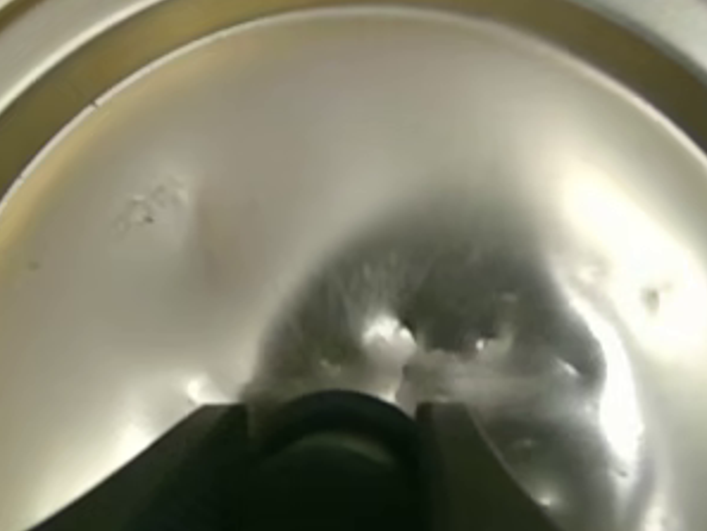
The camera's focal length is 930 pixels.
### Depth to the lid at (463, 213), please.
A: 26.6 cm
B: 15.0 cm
B

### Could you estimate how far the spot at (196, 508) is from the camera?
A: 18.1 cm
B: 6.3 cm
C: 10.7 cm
C

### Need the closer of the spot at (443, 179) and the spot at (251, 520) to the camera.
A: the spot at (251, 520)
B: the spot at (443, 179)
A

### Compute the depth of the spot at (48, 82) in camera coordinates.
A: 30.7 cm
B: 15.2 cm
B

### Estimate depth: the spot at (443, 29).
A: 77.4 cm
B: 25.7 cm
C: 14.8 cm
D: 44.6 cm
C

